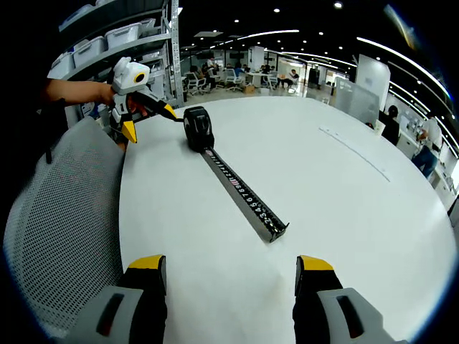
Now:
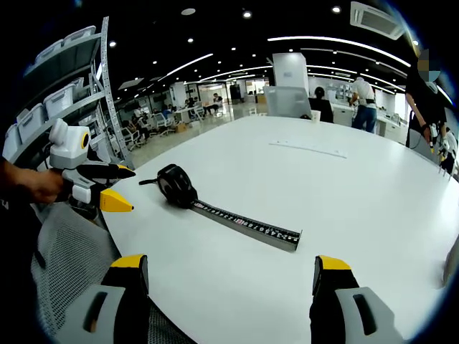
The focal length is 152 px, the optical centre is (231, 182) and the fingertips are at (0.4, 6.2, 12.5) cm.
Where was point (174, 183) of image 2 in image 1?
[193, 123]
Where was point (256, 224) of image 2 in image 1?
[247, 192]
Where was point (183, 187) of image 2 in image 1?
[200, 129]
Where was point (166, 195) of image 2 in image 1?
[186, 134]
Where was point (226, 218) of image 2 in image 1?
[224, 173]
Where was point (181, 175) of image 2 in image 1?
[201, 117]
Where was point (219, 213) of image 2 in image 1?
[221, 166]
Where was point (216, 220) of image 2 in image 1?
[215, 171]
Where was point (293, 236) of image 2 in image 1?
[276, 225]
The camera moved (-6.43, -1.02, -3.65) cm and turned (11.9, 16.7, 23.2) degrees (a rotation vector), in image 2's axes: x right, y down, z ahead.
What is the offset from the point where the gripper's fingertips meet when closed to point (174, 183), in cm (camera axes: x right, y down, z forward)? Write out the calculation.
Same point in image 1: (193, 123)
Lens distortion: small
Without the rotation = (193, 123) rotated by (-11.9, -16.7, -23.2) degrees = (128, 181)
Parallax in x = 128 - 174 = -46 px
Pixels from centre = 128 - 231 = -103 px
Depth = (focal length * move right - pixels from centre * move ahead) / parallax = (152 * (-6.43) - (-103) * (-3.65)) / (-46) = (-977.36 - 375.95) / (-46) = -1353.31 / (-46) = 29.4 cm
Right of the camera: about -11.4 cm
Down from the camera: about 0.0 cm
From the fingertips = (right, down, depth) - fingertips = (-11.4, 0.0, 29.4) - (0.4, 6.2, 12.5) = (-11.8, -6.2, 16.9) cm
If I closed now, would that point be between the fingertips? no
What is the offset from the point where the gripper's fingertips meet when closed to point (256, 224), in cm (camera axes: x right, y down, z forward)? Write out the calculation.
Same point in image 1: (247, 192)
Lens distortion: small
Without the rotation = (247, 192) rotated by (-11.9, -16.7, -23.2) degrees = (213, 226)
Parallax in x = 213 - 256 = -43 px
Pixels from centre = 213 - 231 = -18 px
Depth = (focal length * move right - pixels from centre * move ahead) / parallax = (152 * (-6.43) - (-18) * (-3.65)) / (-43) = (-977.36 - 65.7) / (-43) = -1043.06 / (-43) = 24.3 cm
Right of the camera: about 4.2 cm
Down from the camera: about 6.9 cm
From the fingertips = (right, down, depth) - fingertips = (4.2, 6.9, 24.3) - (0.4, 6.2, 12.5) = (3.8, 0.7, 11.8) cm
If I closed now, would that point be between the fingertips? no
